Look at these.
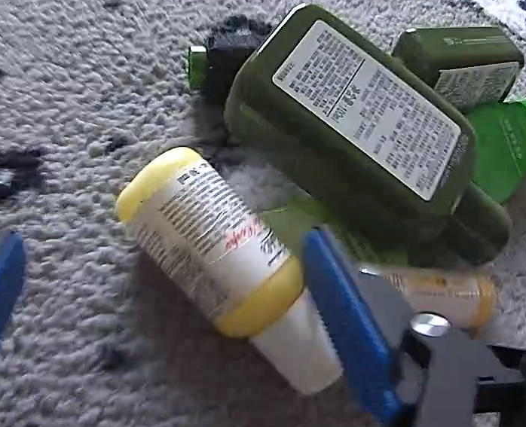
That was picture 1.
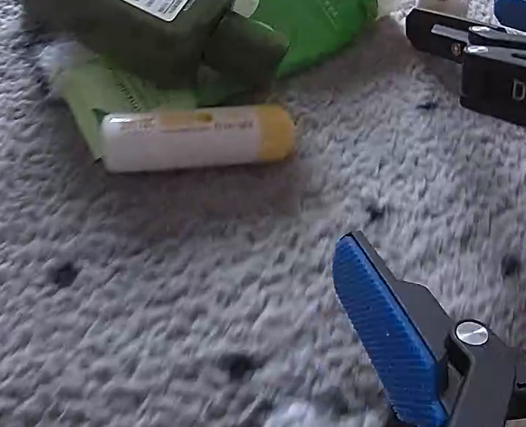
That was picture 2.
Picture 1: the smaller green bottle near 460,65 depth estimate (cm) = 16.6
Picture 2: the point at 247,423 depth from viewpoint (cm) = 12.1
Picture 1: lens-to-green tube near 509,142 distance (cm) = 18.5
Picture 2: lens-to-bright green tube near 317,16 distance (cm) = 19.1
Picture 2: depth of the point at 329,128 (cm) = 17.6
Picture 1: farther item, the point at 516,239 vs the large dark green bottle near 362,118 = point at 516,239
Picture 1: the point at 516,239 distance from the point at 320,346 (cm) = 11.1
